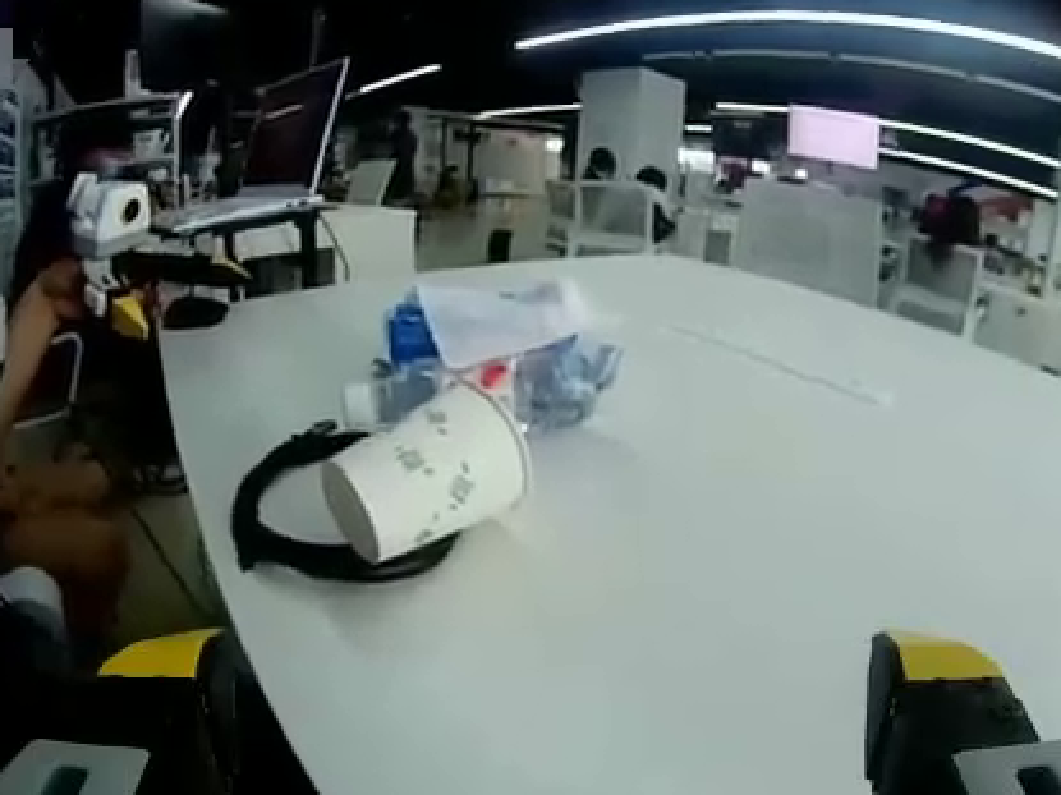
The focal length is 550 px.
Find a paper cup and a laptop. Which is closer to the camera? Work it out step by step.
Paper cup: at (448, 469), depth ≈ 24.3 cm
Laptop: at (295, 121), depth ≈ 82.0 cm
Compare the depths: 24.3 < 82.0
Answer: paper cup
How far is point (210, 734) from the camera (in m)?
0.06
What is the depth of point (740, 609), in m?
0.24
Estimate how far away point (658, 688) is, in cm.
19.8
